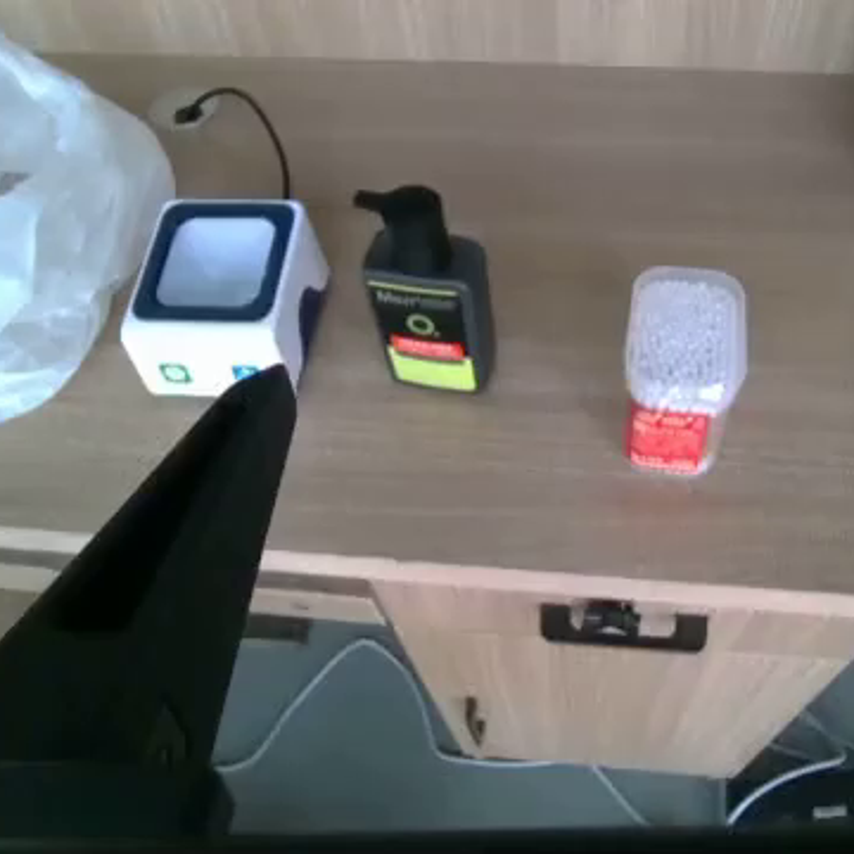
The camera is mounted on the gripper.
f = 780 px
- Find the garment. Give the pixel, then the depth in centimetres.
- I don't see the garment anywhere in the frame.
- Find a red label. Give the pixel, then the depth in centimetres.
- (670, 440), 41.4 centimetres
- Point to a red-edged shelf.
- I don't see the red-edged shelf anywhere in the frame.
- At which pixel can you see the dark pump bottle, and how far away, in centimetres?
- (418, 309), 41.9 centimetres
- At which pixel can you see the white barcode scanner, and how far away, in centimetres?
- (217, 300), 45.3 centimetres
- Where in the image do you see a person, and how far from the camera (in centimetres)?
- This image doesn't seem to have a person in it.
